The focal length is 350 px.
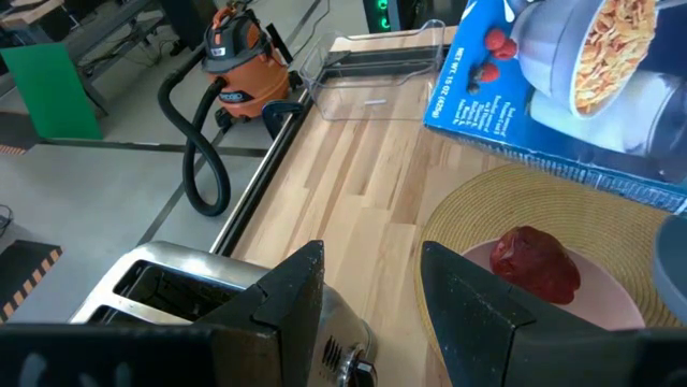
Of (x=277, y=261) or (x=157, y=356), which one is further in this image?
(x=277, y=261)

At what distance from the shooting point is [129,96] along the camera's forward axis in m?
3.352

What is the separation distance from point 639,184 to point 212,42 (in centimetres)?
231.3

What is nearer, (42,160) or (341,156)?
(341,156)

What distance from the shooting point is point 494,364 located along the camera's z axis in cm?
6.5

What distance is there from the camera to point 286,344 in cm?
6.1

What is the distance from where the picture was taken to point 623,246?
41.1 cm

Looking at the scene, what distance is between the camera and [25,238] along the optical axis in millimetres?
2304

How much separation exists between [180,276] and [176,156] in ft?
7.926

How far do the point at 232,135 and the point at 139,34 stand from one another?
2019mm

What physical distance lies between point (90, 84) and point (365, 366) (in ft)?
13.110

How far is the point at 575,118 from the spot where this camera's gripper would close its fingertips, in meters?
0.264

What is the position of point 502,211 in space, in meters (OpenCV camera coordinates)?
(0.219, 0.021, 0.483)

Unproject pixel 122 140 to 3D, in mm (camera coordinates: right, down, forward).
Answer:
(-1829, -456, 2825)

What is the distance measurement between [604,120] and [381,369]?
330 millimetres

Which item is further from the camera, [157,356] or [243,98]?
[243,98]

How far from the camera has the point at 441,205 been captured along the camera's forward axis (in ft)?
1.692

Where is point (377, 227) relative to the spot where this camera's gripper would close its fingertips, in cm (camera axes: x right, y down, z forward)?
(3.7, 2.8, 41.3)

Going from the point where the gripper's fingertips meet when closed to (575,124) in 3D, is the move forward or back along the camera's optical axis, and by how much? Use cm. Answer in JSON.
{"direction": "forward", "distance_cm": 17.5}

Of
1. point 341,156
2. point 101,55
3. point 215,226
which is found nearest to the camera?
point 341,156

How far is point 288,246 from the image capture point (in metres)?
0.544

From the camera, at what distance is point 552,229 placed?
44.8 cm

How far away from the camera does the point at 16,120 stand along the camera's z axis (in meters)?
3.407

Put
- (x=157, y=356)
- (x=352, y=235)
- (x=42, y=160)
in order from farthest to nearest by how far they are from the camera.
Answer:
(x=42, y=160)
(x=352, y=235)
(x=157, y=356)

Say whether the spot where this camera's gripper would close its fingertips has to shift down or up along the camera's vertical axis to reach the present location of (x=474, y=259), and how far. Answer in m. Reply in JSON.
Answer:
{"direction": "down", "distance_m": 0.059}

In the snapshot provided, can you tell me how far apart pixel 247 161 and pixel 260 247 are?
1.777 meters

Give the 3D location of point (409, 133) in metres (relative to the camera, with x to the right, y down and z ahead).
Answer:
(0.116, -0.113, 0.636)
